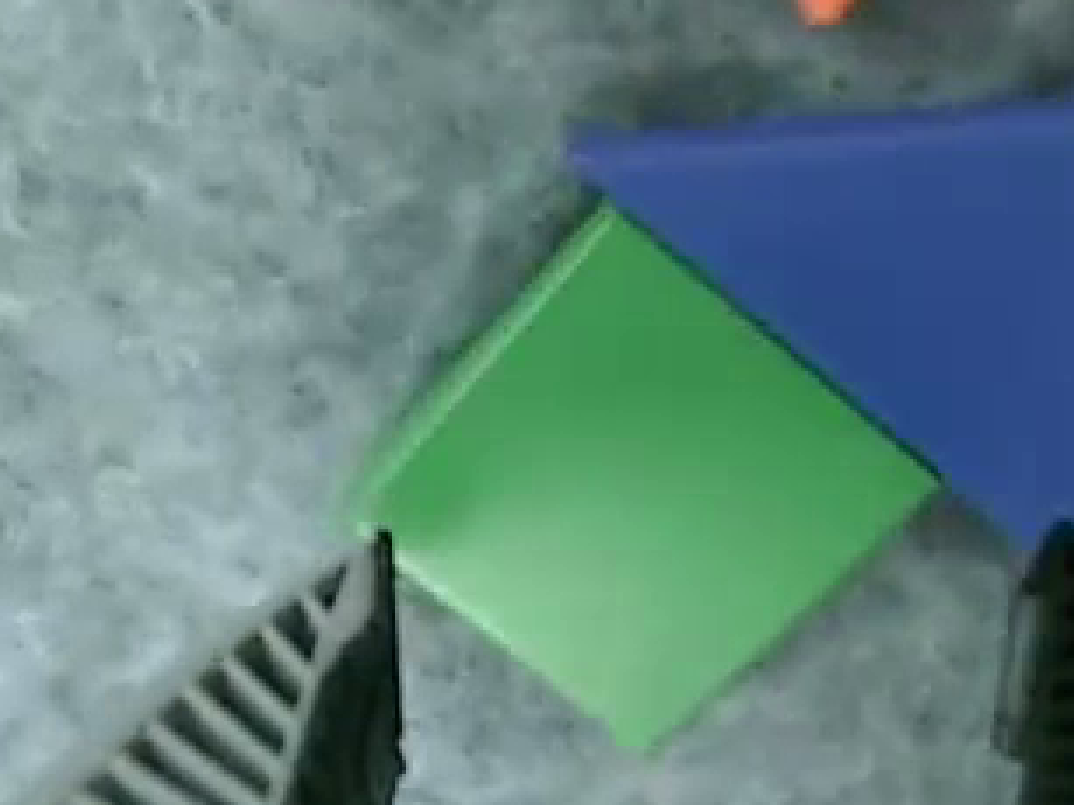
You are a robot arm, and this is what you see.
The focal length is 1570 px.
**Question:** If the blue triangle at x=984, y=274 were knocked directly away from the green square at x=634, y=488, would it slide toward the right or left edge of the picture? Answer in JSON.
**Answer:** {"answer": "right"}

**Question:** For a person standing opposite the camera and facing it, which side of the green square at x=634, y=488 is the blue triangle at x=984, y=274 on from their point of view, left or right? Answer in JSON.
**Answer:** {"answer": "left"}

